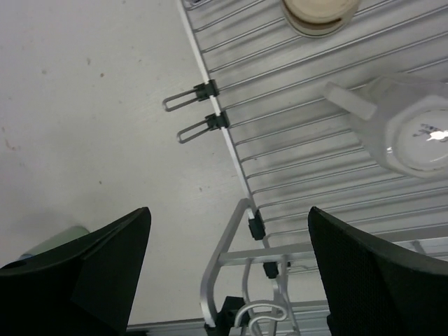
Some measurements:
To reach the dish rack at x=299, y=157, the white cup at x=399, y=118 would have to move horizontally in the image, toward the left.
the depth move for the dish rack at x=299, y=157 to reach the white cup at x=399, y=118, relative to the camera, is closer
